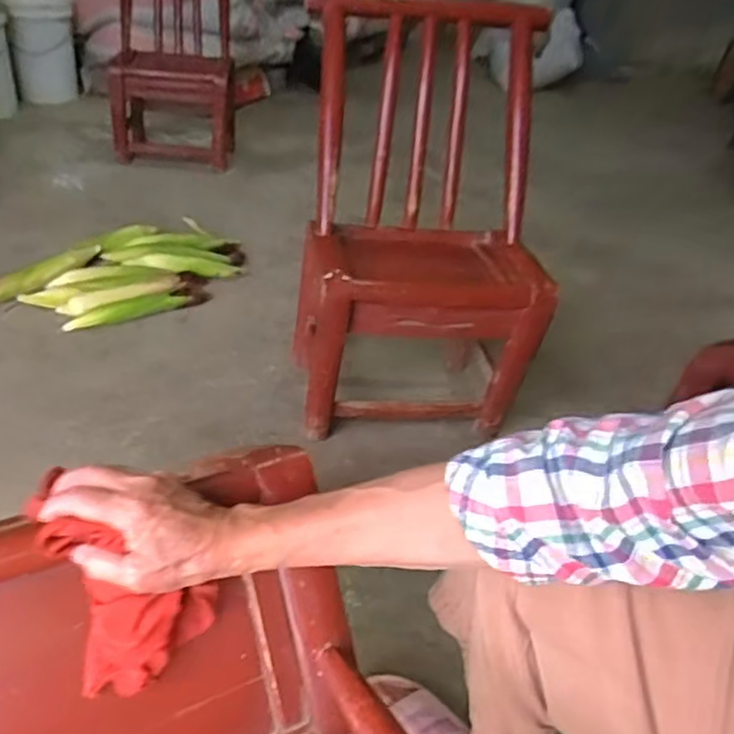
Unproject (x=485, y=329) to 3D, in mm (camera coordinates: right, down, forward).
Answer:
(191, -56, 1096)

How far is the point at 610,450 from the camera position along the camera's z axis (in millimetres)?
345

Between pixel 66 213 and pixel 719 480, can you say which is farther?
pixel 66 213

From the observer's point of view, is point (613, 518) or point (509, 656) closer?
point (613, 518)

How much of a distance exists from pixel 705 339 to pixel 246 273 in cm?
120.6

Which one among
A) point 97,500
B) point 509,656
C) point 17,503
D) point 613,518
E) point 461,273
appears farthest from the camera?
point 461,273

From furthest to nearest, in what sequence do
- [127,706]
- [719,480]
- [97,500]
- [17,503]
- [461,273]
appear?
[461,273]
[17,503]
[127,706]
[97,500]
[719,480]

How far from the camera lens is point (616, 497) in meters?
0.324

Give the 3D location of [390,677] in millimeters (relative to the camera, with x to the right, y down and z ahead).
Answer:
(28, 386, 749)

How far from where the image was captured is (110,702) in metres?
0.428

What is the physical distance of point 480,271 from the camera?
114.2 centimetres

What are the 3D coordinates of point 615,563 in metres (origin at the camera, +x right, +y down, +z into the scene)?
(0.133, 0.107, 0.345)

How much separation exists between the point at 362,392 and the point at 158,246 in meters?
0.758

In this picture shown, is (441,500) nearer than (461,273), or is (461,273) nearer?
(441,500)

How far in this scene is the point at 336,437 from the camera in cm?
114.3

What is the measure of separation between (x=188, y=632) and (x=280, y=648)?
0.268 feet

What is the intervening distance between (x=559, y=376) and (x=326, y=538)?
1280 millimetres

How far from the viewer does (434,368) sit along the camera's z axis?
1.389m

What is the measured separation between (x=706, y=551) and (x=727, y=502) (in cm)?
3.8

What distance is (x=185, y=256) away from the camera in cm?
168.0

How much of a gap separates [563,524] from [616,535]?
2.7 cm

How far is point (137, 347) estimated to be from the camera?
135.7 centimetres

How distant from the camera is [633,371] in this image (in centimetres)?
162.2
